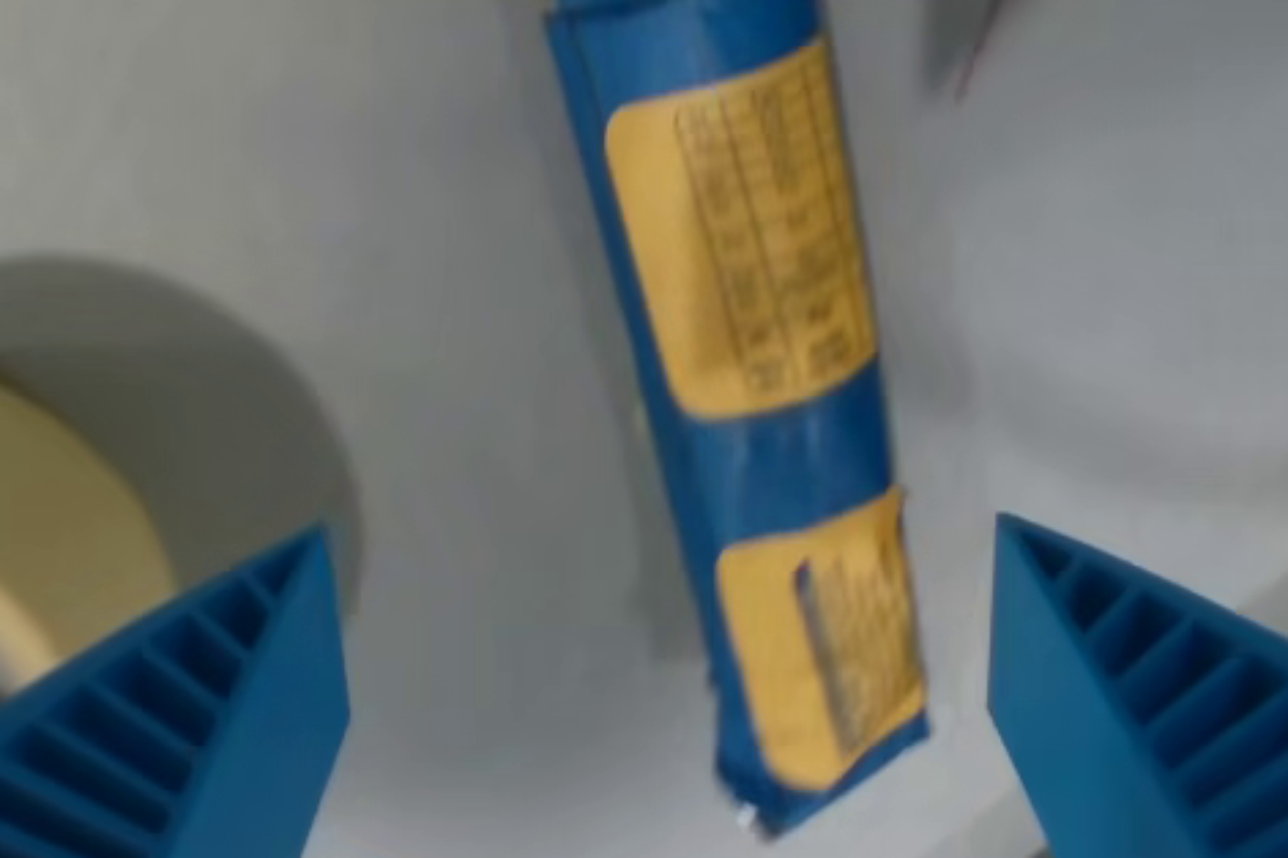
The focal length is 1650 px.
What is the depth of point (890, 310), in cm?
27.5
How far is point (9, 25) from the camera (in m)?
0.255
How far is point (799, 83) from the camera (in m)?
0.234
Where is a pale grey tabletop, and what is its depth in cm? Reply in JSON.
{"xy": [285, 91], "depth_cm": 26.0}
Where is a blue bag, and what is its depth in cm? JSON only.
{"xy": [750, 364], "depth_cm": 24.9}
